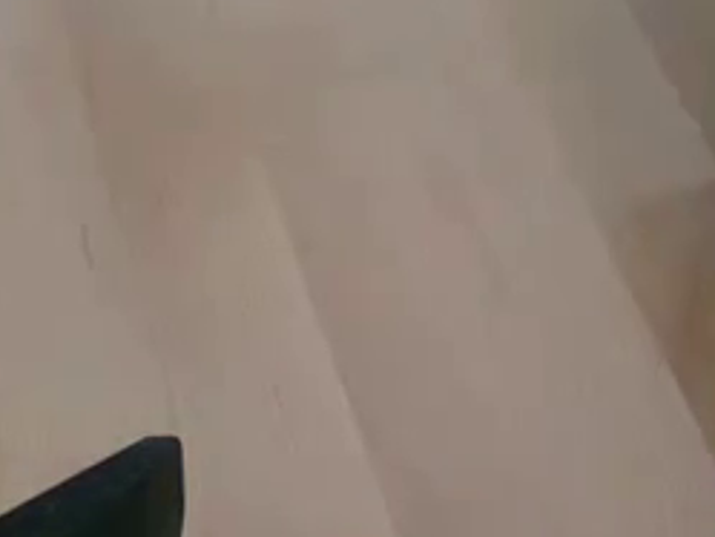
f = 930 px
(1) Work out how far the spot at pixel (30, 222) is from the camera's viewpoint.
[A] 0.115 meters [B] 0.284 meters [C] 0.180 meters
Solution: [B]
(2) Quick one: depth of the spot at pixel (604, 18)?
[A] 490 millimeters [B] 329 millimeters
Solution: [B]
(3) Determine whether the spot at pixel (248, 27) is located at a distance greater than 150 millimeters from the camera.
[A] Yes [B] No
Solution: [A]
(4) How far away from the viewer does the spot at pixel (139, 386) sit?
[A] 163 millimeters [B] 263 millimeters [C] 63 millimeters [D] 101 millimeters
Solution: [B]
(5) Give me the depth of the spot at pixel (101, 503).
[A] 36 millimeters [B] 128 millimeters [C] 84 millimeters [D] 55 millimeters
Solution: [C]
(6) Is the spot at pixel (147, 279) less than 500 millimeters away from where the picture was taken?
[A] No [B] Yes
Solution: [B]
